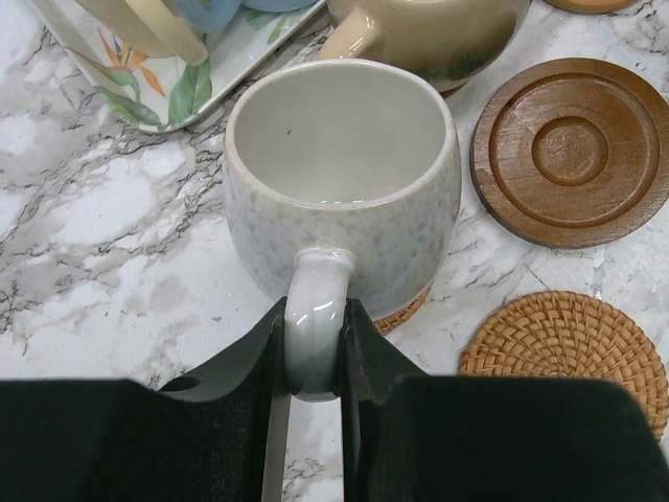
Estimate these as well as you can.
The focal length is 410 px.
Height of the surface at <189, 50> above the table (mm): 39
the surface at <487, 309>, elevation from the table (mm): 0
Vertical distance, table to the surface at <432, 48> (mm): 72
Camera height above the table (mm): 250
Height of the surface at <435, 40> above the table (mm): 77
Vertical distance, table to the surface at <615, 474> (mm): 216
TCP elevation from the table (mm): 103
